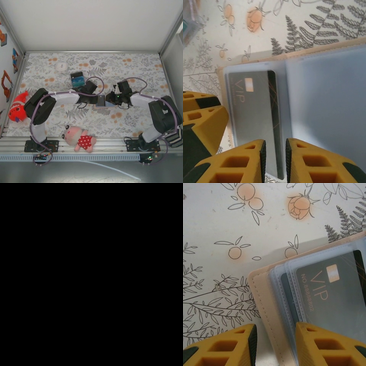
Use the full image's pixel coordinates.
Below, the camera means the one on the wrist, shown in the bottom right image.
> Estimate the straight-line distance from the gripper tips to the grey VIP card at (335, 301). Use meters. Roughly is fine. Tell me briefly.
Straight-line range from the fingertips to the grey VIP card at (335, 301): 0.05 meters.
